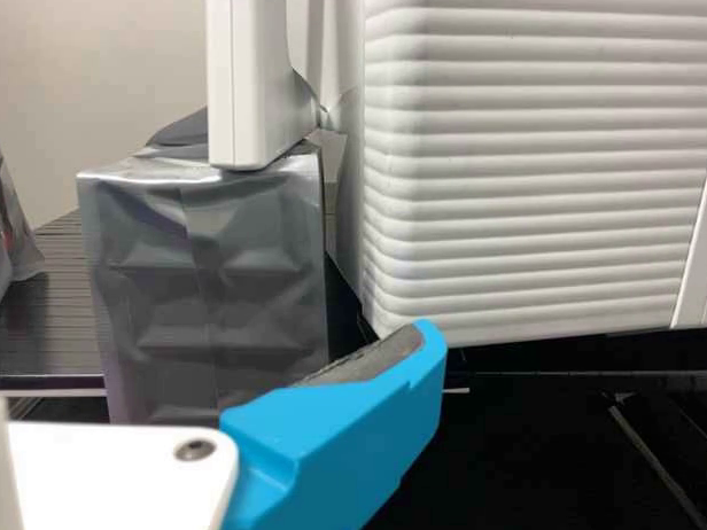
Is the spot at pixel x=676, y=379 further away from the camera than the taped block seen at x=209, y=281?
yes
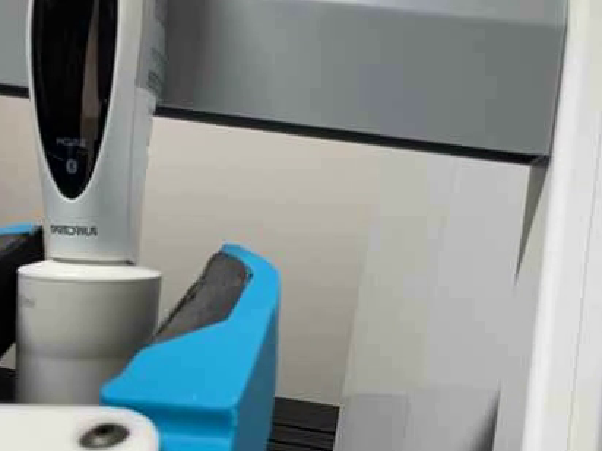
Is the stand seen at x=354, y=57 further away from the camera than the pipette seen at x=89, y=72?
yes
